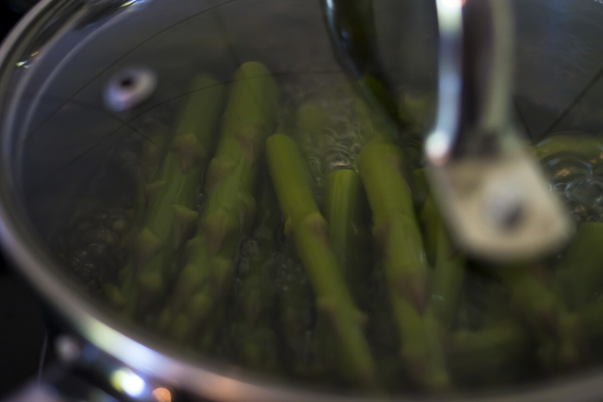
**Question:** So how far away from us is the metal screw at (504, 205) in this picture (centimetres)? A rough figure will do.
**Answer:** 16

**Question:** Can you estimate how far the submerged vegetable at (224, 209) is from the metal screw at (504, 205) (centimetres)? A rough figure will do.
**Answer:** 7

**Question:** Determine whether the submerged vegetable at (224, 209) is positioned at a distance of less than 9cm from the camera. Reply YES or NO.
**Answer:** NO

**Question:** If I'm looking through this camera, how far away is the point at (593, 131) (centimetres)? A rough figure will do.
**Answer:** 20

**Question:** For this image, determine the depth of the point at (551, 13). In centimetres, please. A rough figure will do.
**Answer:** 21

